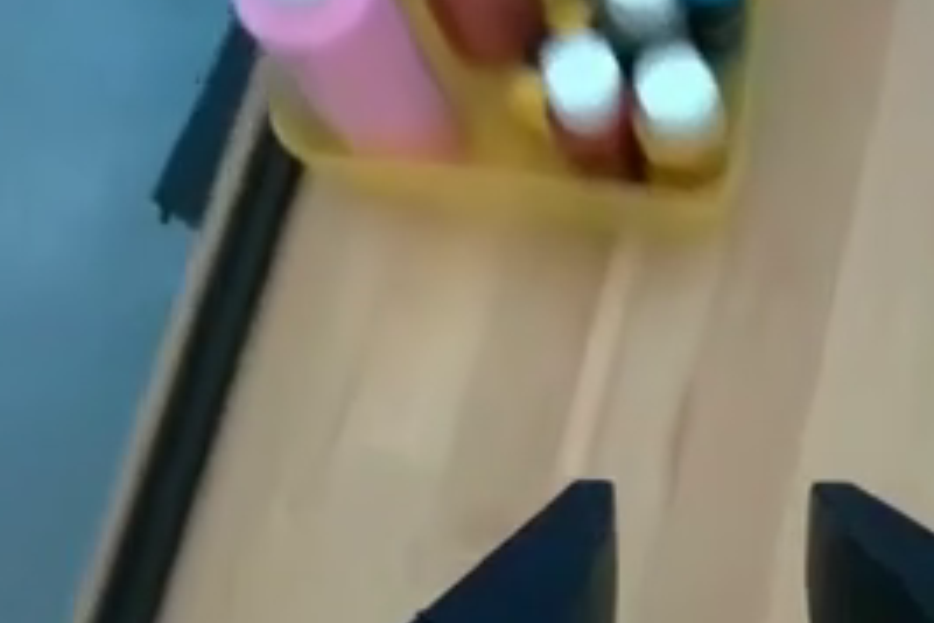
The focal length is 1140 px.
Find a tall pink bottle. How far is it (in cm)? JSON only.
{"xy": [316, 8], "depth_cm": 36.8}
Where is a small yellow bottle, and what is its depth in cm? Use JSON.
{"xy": [673, 82], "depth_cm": 39.3}
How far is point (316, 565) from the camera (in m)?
0.47
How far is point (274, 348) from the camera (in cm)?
49.2
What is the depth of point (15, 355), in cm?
141.4
